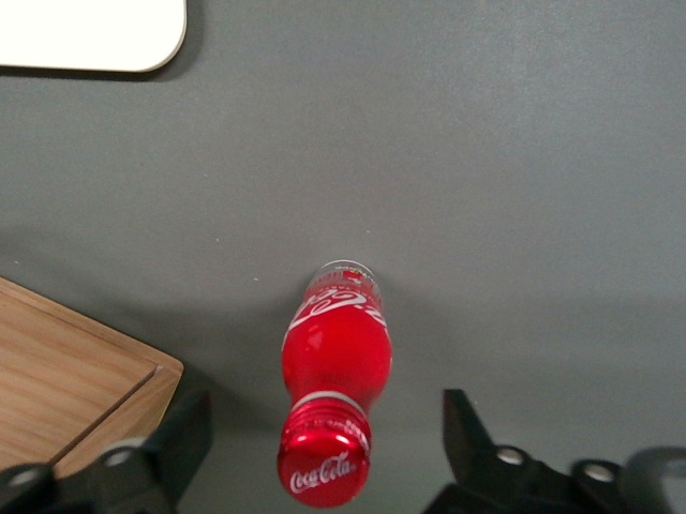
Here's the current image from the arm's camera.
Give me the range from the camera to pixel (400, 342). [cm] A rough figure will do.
31
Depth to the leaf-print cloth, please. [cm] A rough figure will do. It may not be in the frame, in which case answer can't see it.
can't see it
